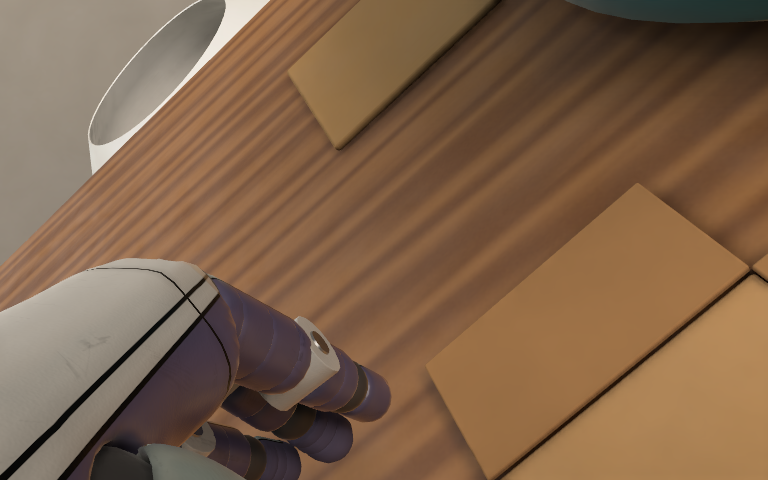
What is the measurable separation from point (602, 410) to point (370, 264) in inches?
5.52

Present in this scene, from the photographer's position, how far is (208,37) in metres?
1.588

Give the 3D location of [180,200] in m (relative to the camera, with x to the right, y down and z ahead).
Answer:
(-0.140, -0.027, 0.505)

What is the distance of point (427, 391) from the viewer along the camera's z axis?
0.875 ft

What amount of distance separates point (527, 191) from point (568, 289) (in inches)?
2.37

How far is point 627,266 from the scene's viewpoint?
23.6 cm

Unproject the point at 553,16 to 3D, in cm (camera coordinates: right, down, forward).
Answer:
(8.2, -10.8, 35.2)

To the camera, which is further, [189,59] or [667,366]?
[189,59]

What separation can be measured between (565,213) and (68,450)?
227 mm

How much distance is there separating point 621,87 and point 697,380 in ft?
0.446

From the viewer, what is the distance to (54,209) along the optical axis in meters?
2.025

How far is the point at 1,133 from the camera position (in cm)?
187.8

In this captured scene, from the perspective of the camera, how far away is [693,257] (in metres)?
0.223

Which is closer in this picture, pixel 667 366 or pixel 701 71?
pixel 667 366

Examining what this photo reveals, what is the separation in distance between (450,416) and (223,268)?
0.658 ft

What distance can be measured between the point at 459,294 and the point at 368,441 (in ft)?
0.215

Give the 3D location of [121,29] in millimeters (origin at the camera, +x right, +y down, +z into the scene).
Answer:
(-660, -530, 1841)

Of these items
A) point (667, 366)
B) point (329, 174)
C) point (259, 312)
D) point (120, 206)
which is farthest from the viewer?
point (120, 206)

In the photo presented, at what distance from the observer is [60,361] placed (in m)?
0.082

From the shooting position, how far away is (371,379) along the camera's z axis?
19.2 centimetres

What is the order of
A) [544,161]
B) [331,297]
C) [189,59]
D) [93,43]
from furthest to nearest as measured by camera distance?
[93,43], [189,59], [331,297], [544,161]

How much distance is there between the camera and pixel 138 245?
505 millimetres

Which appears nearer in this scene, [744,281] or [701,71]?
[744,281]
